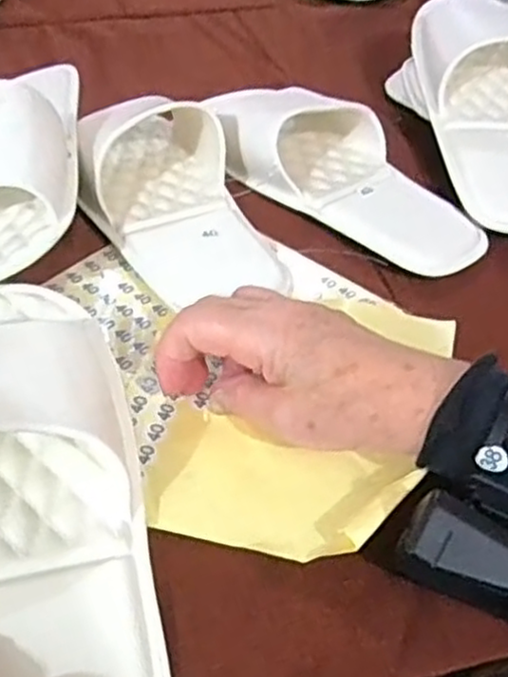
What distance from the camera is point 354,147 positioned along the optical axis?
1.738 ft

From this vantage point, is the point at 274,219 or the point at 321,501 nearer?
the point at 321,501

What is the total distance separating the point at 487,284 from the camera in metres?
0.449

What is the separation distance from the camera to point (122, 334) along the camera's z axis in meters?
0.398

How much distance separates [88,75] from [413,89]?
0.255m

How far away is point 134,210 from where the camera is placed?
0.456 meters

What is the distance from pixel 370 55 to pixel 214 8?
0.548 feet

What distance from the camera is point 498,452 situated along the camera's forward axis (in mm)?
288

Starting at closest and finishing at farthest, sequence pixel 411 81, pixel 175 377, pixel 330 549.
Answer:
pixel 330 549, pixel 175 377, pixel 411 81

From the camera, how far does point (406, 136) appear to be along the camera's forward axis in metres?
0.576

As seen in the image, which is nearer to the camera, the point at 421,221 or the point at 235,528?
the point at 235,528

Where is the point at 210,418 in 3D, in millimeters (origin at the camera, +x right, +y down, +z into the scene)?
(-22, 40, 360)

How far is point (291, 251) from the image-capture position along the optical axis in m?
0.461

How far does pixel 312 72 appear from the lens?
24.71 inches

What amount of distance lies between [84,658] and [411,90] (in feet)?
1.541

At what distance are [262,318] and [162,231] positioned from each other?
0.486ft

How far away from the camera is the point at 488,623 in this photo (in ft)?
0.980

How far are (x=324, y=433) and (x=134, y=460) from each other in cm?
8.6

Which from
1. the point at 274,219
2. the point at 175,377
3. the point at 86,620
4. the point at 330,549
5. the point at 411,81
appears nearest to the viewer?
the point at 86,620

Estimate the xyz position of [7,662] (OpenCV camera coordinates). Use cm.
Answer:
(-9.0, 11.8, 25.9)

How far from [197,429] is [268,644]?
0.362ft

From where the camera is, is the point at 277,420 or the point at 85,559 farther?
the point at 277,420

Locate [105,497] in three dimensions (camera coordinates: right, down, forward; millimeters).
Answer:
(-64, 68, 312)
